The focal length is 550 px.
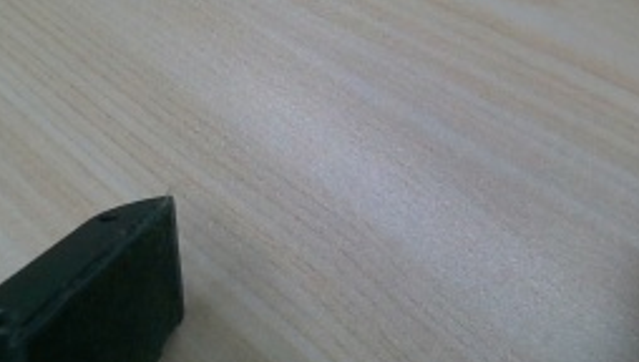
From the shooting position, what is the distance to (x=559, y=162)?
108mm

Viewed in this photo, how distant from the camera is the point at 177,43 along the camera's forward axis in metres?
0.13

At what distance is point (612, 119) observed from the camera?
111mm

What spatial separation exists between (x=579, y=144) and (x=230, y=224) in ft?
0.24

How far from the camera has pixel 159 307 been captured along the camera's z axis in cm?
8.2

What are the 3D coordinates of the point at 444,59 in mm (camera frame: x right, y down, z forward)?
(29, -28, 123)

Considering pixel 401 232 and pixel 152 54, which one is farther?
pixel 152 54

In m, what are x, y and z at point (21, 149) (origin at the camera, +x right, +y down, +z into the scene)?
(-0.063, -0.007, 0.123)

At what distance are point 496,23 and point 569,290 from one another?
0.07 m

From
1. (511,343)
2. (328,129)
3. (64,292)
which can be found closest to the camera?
(64,292)

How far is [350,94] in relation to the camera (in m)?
0.12

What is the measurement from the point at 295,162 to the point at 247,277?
2.6 cm

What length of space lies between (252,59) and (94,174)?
0.04 metres

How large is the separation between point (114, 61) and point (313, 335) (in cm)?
8.0

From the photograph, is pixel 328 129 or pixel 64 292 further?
pixel 328 129

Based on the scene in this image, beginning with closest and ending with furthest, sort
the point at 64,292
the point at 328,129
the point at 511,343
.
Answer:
the point at 64,292
the point at 511,343
the point at 328,129

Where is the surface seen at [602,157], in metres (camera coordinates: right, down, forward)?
(0.059, -0.005, 0.107)

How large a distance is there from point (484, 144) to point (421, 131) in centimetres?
1.3

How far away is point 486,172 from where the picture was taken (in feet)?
0.36

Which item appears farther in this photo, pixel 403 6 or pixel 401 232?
pixel 403 6

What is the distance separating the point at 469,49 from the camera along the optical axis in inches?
4.87

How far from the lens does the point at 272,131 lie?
11.9 cm

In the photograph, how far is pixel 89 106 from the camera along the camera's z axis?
127 millimetres
